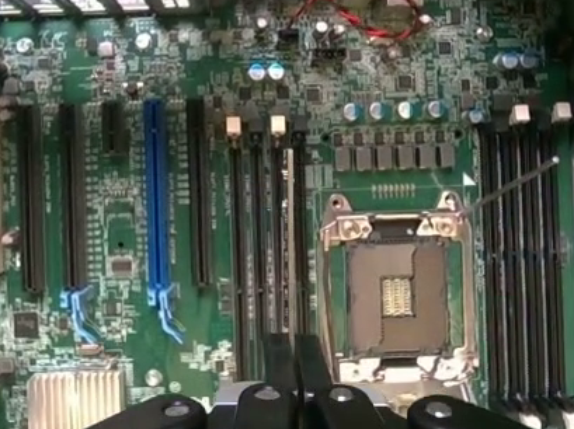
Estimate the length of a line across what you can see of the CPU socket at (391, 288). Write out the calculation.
True size ≈ 7.8 cm
Edges: (317, 290), (474, 286)
Size in the image = √((474 - 317)² + (290 - 286)²) = 157 px
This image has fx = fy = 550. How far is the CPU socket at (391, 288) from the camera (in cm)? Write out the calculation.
Depth = focal length × true size / size in the image = 550 × 7.8 / 157 = 27.3 cm
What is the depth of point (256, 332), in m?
0.268
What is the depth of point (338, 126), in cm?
27.3
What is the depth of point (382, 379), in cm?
26.4
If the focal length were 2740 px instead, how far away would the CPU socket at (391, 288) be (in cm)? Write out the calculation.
Depth = focal length × true size / size in the image = 2740 × 7.8 / 157 = 136.1 cm
